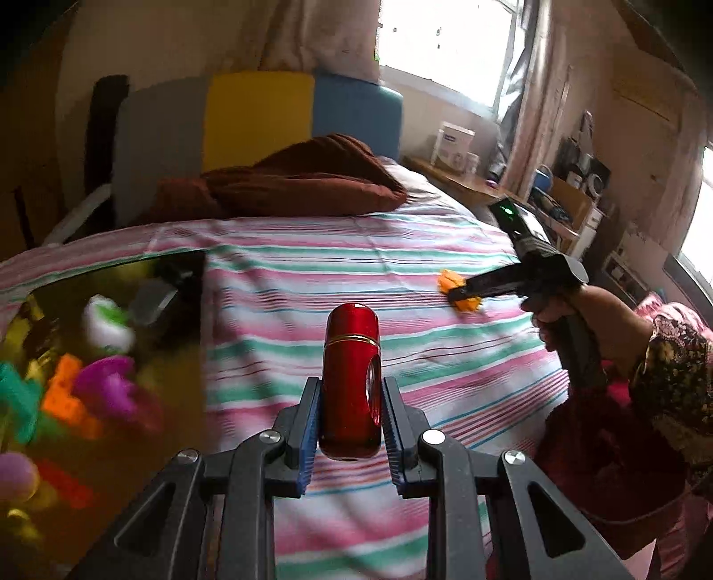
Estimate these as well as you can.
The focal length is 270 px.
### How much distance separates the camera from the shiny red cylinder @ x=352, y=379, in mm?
109 millimetres

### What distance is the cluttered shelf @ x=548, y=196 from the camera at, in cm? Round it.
141 centimetres

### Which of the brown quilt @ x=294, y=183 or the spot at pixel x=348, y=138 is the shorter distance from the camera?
the brown quilt @ x=294, y=183

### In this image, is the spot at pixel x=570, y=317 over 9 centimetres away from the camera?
yes

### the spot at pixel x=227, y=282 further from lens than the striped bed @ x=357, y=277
no

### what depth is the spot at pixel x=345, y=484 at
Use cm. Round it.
16 centimetres

